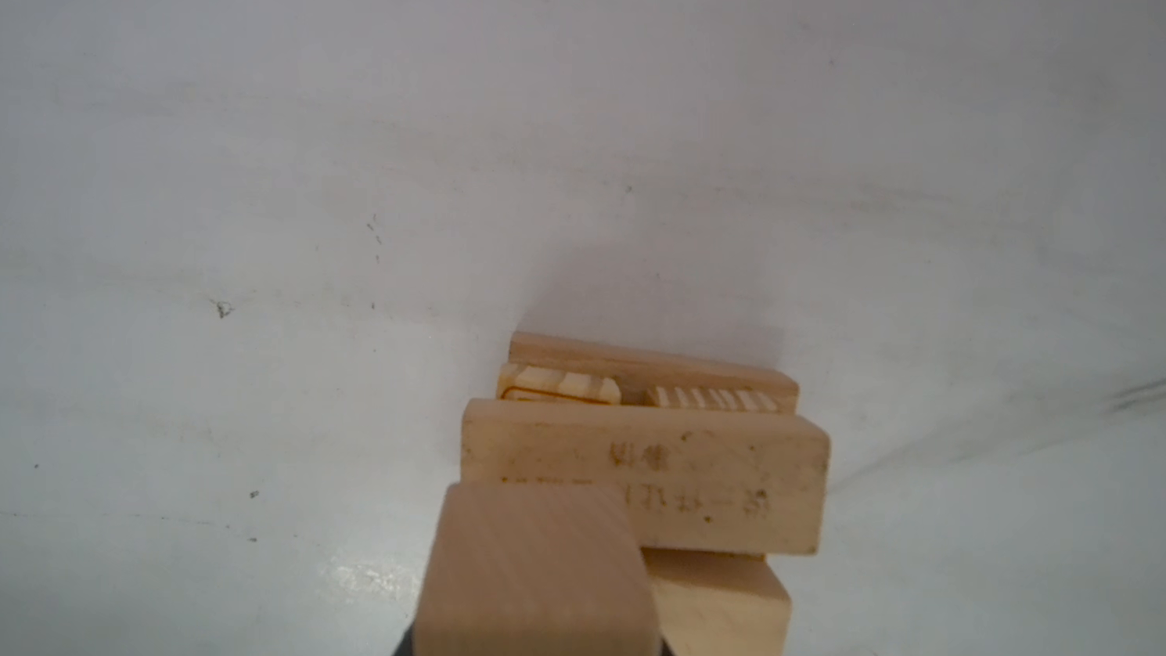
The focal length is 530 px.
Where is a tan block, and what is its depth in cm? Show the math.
Position in the image: (534, 609)
Endpoints: (423, 586), (649, 587)
Span in pixels = sqrt((649 - 423)**2 + (587 - 586)**2) = 226 px
Actual span ~ 2.9 cm
Depth = focal length * actual span / span in pixels = 530 * 2.9 / 226 = 6.8 cm
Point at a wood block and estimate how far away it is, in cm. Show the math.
Position in the image: (716, 479)
Endpoints: (461, 465), (824, 487)
Span in pixels = sqrt((824 - 461)**2 + (487 - 465)**2) = 364 px
Actual span ~ 7.5 cm
Depth = focal length * actual span / span in pixels = 530 * 7.5 / 364 = 10.9 cm
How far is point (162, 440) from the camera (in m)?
0.157
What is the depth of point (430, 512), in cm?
15.8
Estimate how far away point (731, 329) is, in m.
0.146
